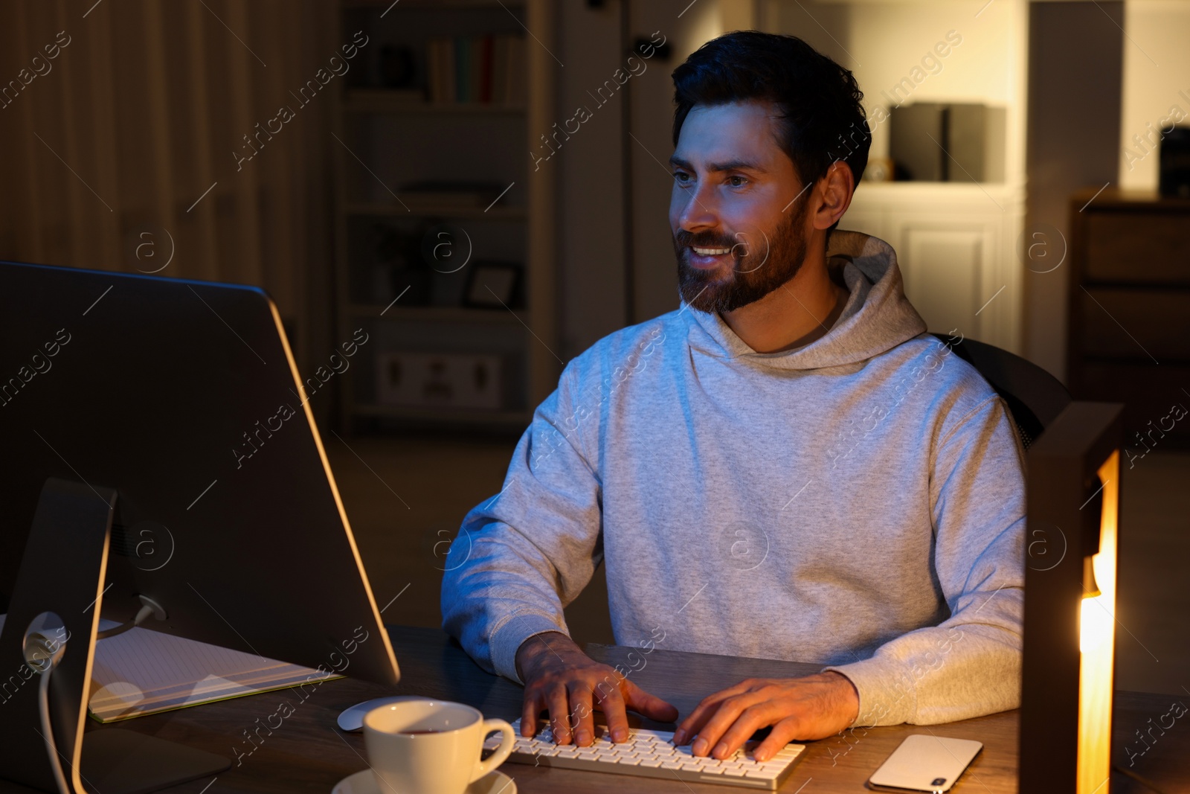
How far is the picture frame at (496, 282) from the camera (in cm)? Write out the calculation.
Opposite edges: (464, 286), (523, 286)
True size ≈ 20.0 cm
Apparent size = 523 - 464 = 59 px
Focal length ≈ 2760 px
Distance = focal length * true size / apparent size = 2760 * 20.0 / 59 = 935.6 cm
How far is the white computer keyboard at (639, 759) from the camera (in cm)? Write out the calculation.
Opposite edges: (515, 740), (792, 767)
True size ≈ 26.4 cm
Apparent size = sqrt((792 - 515)^2 + (767 - 740)^2) = 278 px
Distance = focal length * true size / apparent size = 2760 * 26.4 / 278 = 262.1 cm
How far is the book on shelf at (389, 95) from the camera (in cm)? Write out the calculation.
Opposite edges: (345, 96), (424, 97)
True size ≈ 26.7 cm
Apparent size = sqrt((424 - 345)^2 + (97 - 96)^2) = 79 px
Distance = focal length * true size / apparent size = 2760 * 26.7 / 79 = 932.8 cm
